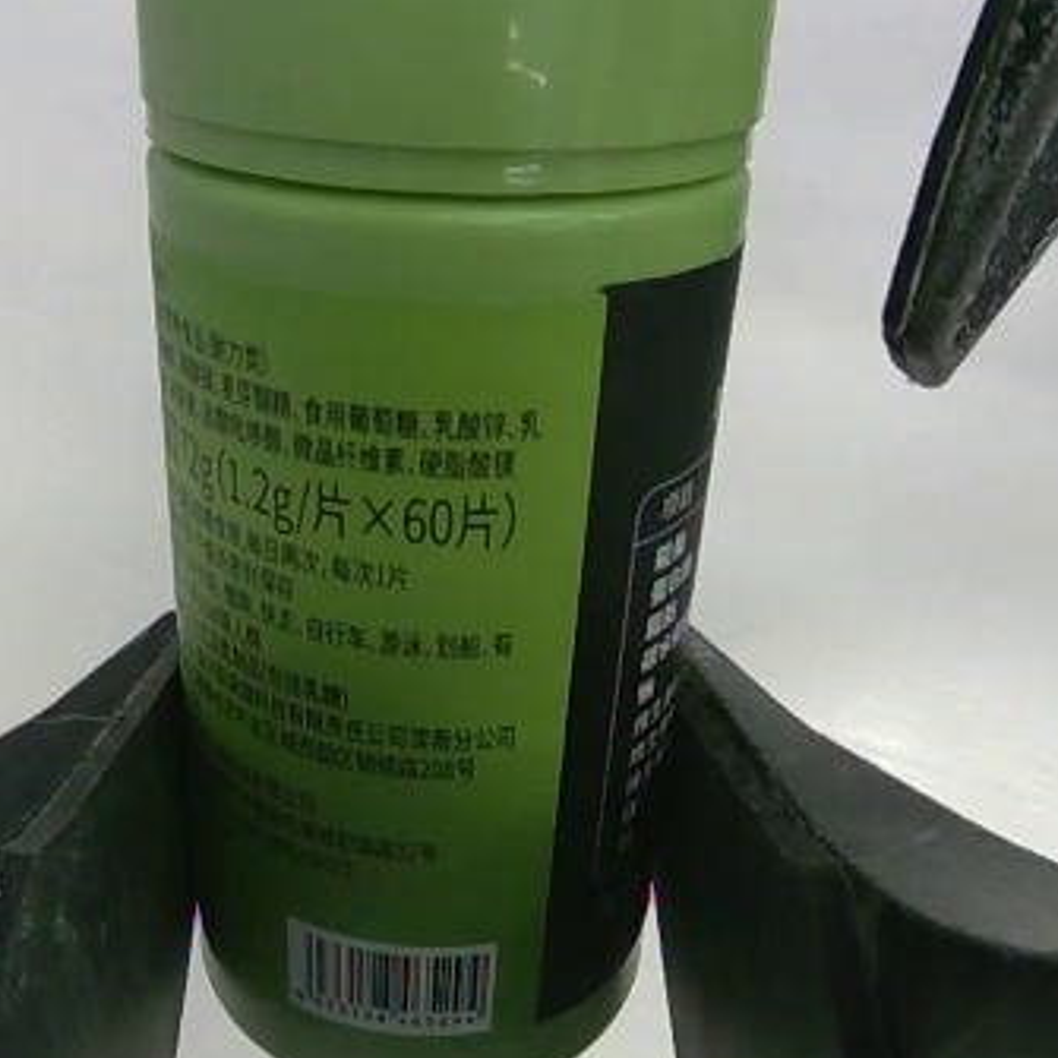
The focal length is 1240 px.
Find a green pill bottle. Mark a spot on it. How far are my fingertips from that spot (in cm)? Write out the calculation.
Where the fingertips would meet: pixel (425, 653), depth: about 14.9 cm
Green pill bottle: pixel (453, 121), depth: about 7.7 cm
Ahead = object depth - fingertip depth = 7.7 - 14.9 = -7.2 cm
Right of the fingertips: about 0.1 cm
Down from the fingertips: about -4.3 cm
Total distance = sqrt(ahead^2 + right^2 + down^2) = sqrt((-7.2)^2 + 0.1^2 + (-4.3)^2) = 8.4 cm
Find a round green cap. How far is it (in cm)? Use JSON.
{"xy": [355, 36], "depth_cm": 7.6}
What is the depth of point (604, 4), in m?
0.076
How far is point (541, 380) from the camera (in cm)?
8.6
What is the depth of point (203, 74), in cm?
8.2
